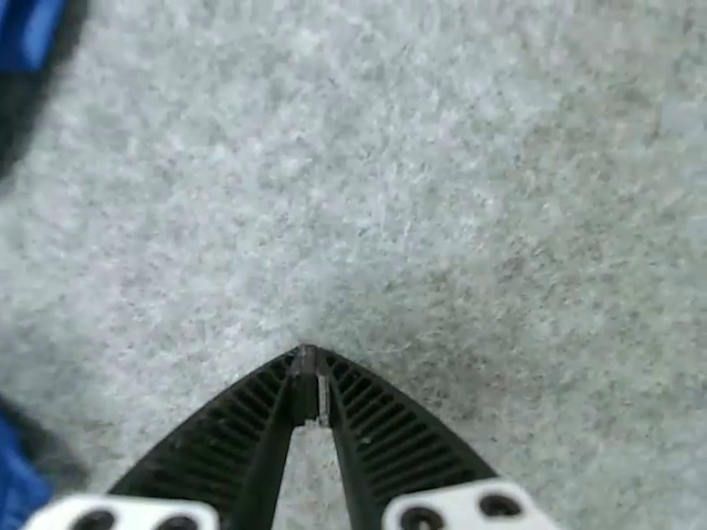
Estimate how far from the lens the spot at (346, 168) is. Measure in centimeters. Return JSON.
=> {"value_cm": 10.9}
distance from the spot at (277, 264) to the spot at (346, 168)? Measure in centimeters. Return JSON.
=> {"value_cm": 2.6}
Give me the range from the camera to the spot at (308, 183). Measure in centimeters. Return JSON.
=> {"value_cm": 10.9}
